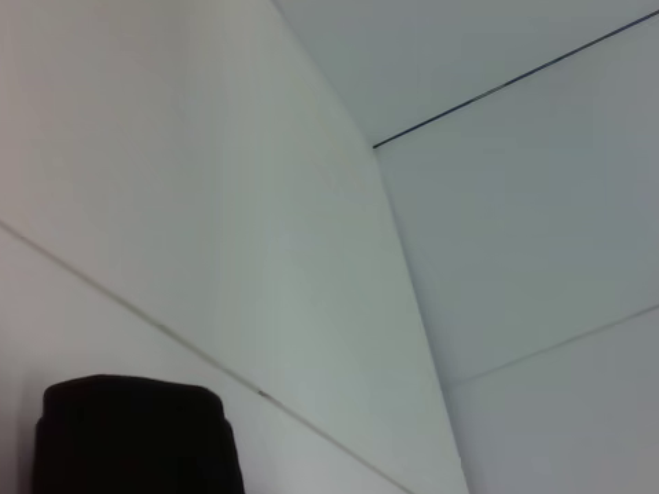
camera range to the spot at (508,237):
1050 mm
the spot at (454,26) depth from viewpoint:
1046 mm
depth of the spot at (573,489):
890 mm
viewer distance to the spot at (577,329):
959 mm
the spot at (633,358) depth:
915 mm
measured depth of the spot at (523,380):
968 mm
